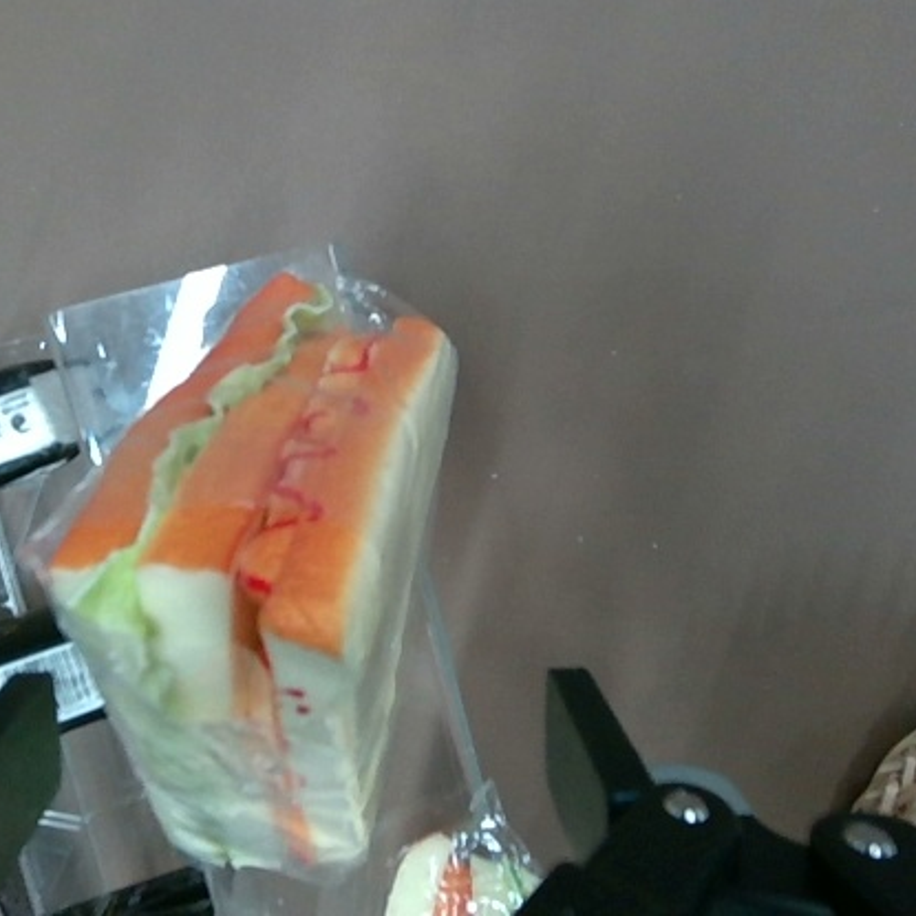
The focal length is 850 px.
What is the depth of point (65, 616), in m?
0.122
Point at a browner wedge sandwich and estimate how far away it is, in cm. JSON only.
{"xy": [232, 568], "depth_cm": 11.3}
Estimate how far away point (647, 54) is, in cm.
35.9
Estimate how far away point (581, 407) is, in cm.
36.9
